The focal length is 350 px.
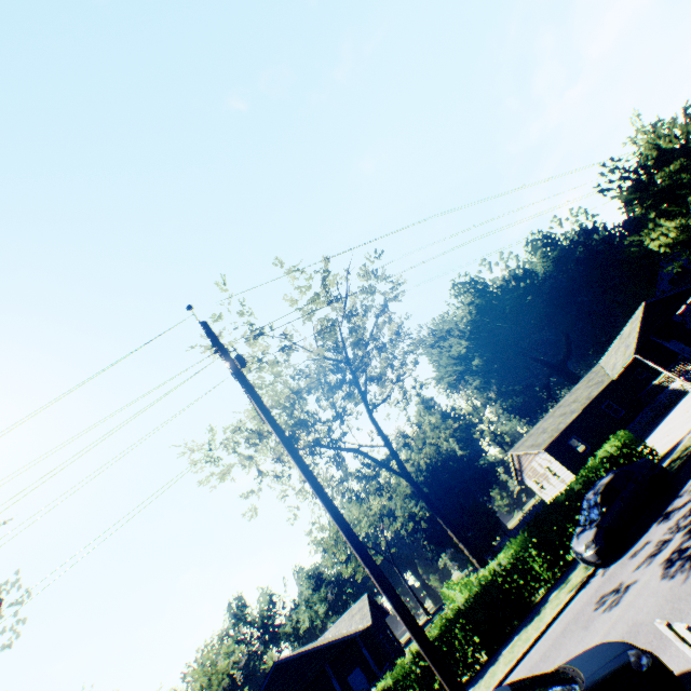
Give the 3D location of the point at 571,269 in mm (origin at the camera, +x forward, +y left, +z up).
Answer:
(58688, -38422, 12930)

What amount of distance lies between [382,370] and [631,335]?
2338 centimetres

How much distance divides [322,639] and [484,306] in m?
52.4

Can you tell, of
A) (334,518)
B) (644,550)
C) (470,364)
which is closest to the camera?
(334,518)

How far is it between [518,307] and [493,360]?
33.5 feet

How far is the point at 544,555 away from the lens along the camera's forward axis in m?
16.5

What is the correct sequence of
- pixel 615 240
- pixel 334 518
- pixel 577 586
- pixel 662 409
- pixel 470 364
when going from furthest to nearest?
pixel 615 240 > pixel 470 364 > pixel 662 409 > pixel 577 586 > pixel 334 518

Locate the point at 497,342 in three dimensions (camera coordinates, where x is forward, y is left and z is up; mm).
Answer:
(60125, -26399, 470)

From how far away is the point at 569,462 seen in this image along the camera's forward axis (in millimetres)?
30328

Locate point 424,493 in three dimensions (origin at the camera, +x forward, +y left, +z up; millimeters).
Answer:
(21688, -4981, -9319)

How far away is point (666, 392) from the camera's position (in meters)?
29.3

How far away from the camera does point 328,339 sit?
22.2 metres

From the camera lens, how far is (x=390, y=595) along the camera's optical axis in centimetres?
571

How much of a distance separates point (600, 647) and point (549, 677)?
3.45ft

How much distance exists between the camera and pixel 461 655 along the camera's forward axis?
15070mm

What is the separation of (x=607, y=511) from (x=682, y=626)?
1311 cm

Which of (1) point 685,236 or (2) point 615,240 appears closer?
(1) point 685,236

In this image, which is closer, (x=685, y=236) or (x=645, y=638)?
(x=645, y=638)

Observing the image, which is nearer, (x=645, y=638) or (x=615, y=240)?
(x=645, y=638)

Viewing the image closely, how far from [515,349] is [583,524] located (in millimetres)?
52159

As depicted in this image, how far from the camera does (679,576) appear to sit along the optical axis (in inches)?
316

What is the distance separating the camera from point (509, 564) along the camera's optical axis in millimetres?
16547

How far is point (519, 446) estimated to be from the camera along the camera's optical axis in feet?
116
